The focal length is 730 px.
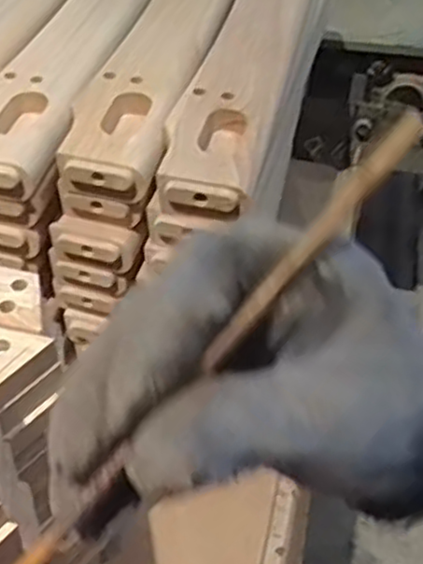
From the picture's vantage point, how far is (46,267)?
0.576 m

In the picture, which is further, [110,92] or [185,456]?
[110,92]

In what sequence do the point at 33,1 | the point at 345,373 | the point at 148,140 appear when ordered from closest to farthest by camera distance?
the point at 345,373
the point at 148,140
the point at 33,1

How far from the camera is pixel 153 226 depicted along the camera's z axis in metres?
0.508

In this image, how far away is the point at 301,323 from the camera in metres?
0.180

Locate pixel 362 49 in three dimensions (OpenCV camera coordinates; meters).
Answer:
(0.200, -0.309, 1.007)

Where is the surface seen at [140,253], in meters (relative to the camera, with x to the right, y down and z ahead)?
(-0.053, -0.021, 0.534)

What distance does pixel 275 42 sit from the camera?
0.621 metres

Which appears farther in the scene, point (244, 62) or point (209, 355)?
point (244, 62)

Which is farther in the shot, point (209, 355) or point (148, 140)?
point (148, 140)

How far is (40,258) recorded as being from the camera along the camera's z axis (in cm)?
56.0

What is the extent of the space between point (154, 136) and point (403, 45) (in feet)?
1.908

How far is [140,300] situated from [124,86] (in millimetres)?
425

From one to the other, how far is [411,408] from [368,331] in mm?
23

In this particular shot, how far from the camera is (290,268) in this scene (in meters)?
0.173

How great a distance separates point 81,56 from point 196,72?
0.315 feet

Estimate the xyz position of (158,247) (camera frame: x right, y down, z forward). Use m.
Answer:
(-0.039, -0.024, 0.522)

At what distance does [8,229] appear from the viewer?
0.533 m

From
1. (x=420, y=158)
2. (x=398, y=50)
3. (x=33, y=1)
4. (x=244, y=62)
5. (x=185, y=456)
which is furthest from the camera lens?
(x=420, y=158)

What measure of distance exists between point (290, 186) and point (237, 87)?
41.3 cm

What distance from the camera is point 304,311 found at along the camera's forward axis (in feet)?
0.585

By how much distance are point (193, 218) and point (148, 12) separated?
270 mm

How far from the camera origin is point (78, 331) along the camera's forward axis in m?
0.598
